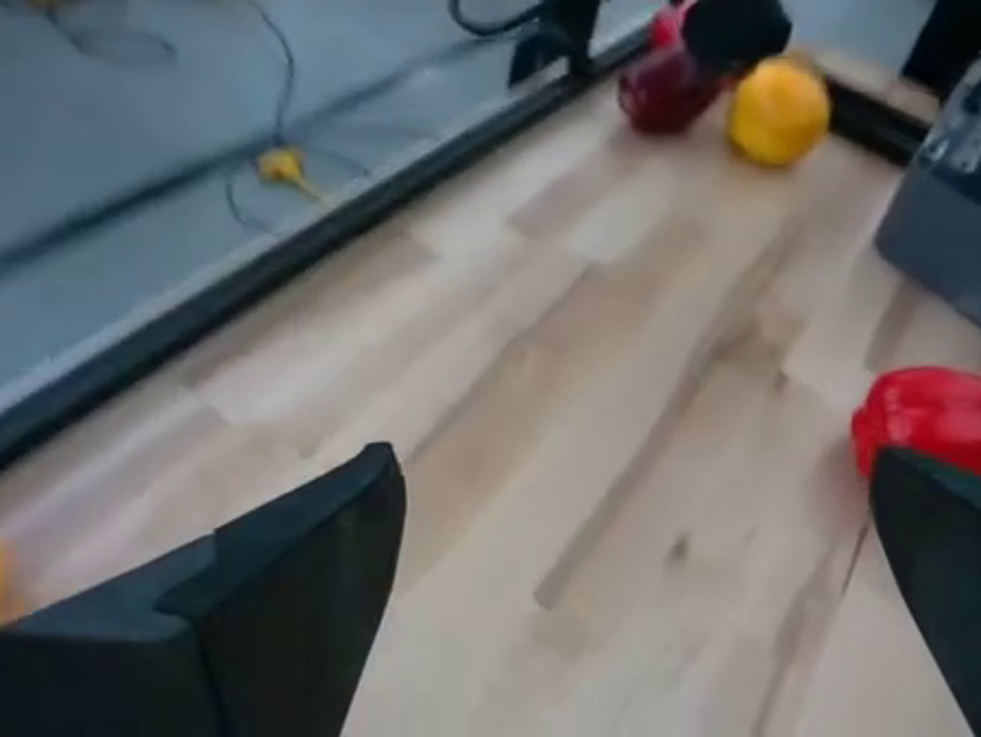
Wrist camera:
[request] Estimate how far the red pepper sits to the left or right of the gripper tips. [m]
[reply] Around 0.18 m to the right.
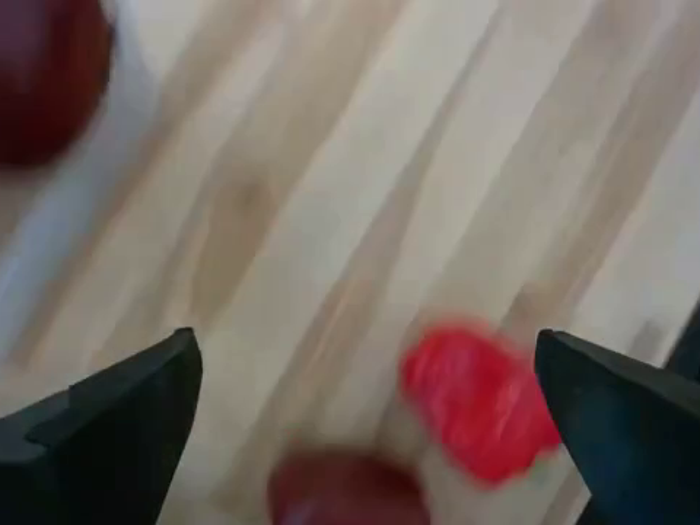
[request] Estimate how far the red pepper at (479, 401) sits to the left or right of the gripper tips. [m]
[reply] Around 0.05 m to the right.
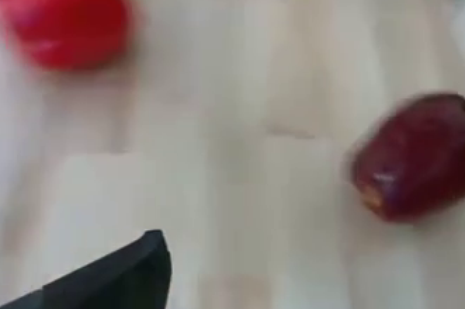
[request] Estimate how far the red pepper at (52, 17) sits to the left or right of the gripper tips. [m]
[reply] Around 0.15 m to the left.
